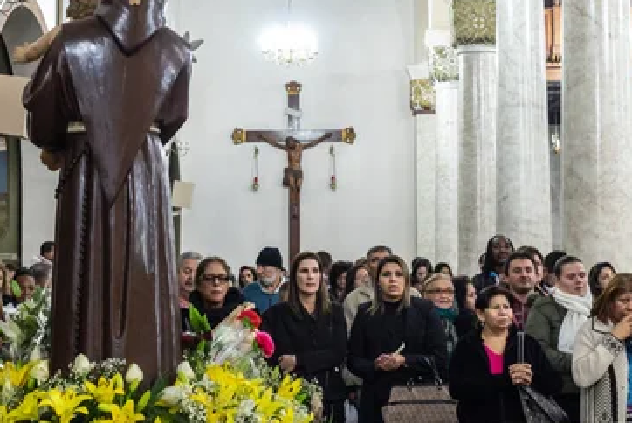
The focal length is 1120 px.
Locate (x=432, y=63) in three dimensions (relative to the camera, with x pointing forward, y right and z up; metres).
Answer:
(18.40, 1.87, 2.39)

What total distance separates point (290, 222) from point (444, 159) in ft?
12.2

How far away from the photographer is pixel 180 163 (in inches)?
834

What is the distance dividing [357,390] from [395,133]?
48.0 ft

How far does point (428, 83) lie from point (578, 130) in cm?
1286

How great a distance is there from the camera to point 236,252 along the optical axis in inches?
844

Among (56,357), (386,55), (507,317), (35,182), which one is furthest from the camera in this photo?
(386,55)

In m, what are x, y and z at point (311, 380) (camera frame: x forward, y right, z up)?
(5.86, -0.02, -0.88)

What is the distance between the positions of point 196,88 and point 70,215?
1835 centimetres

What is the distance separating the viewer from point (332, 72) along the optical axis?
2177 cm

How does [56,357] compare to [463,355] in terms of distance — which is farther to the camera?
[463,355]

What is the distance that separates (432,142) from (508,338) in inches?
605

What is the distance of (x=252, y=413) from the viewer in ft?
10.8

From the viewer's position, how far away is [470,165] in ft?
48.2

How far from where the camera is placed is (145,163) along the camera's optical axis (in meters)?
3.62

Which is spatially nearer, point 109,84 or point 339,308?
point 109,84

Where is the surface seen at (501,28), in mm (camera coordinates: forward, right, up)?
(11412, 1853, 1822)

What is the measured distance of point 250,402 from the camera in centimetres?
330

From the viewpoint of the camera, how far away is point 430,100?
20597 millimetres

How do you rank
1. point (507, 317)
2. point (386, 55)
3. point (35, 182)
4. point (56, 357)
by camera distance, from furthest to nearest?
point (386, 55) > point (35, 182) > point (507, 317) > point (56, 357)

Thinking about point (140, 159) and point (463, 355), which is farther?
point (463, 355)

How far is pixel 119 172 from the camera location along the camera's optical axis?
11.6 feet

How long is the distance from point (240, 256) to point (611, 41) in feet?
46.2
